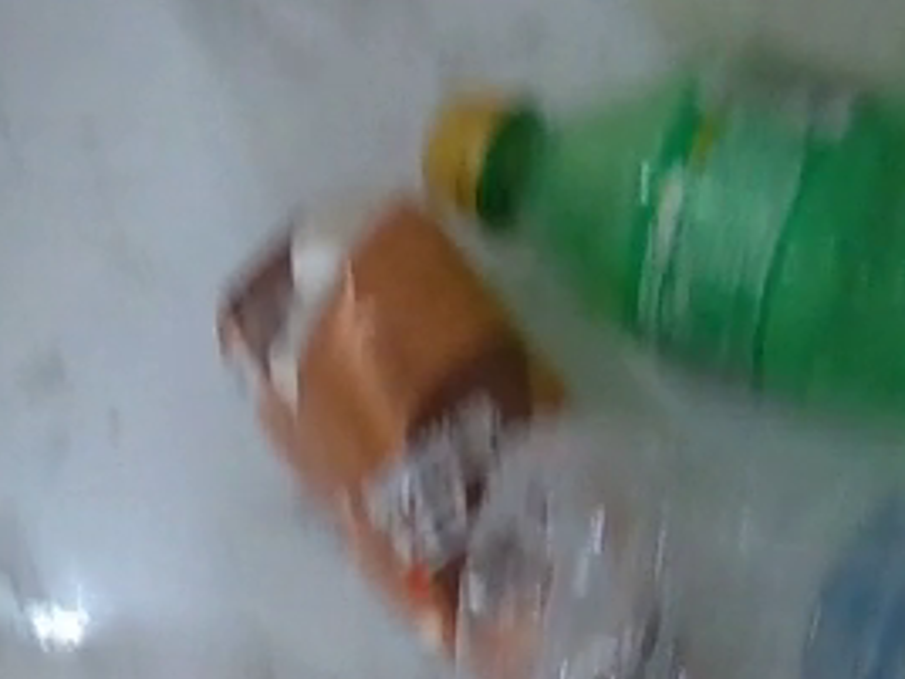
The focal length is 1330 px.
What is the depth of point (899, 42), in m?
0.25
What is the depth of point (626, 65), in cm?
33.3
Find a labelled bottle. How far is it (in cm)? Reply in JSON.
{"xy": [859, 657], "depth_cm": 20.4}
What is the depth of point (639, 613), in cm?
20.1
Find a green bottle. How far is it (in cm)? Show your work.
Pixel: (883, 255)
Edge pixels: (766, 389), (849, 93)
Size in pixels = sqrt((849 - 766)**2 + (389 - 93)**2) = 307 px
Physical size ~ 6.0 cm
Distance from the camera = focal length * physical size / size in pixels = 1330 * 6.0 / 307 = 26.0 cm
